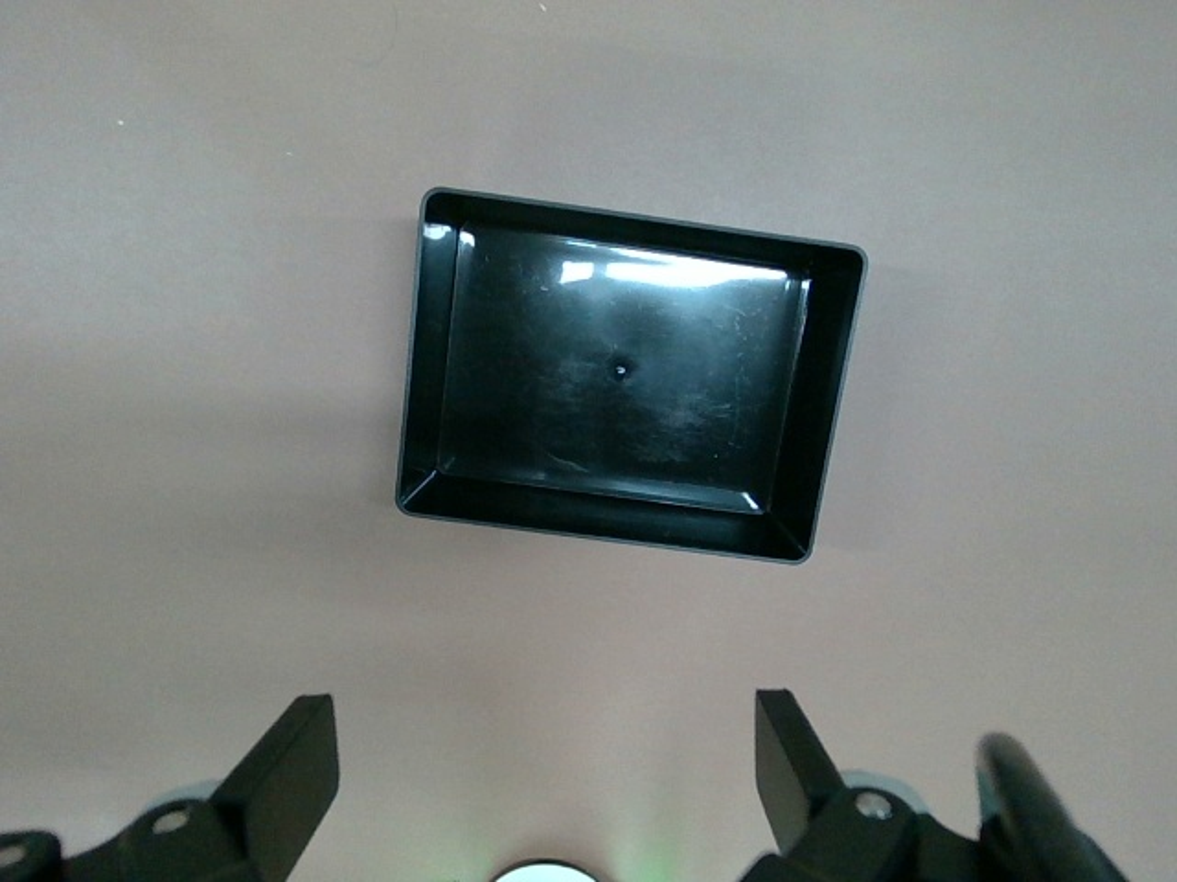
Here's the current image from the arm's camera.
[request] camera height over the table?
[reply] 62.1 cm
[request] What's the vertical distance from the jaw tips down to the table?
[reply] 47.0 cm
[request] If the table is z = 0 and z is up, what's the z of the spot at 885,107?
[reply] 0.0 cm
